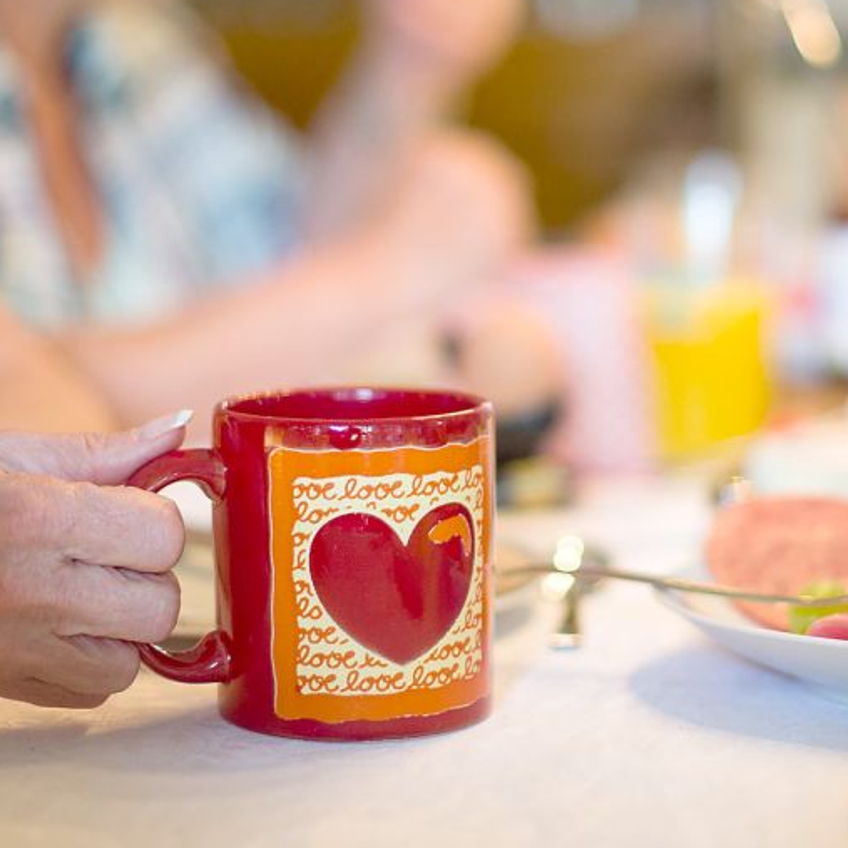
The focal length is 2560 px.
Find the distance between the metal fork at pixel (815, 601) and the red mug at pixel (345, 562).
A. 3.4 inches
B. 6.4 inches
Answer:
B.
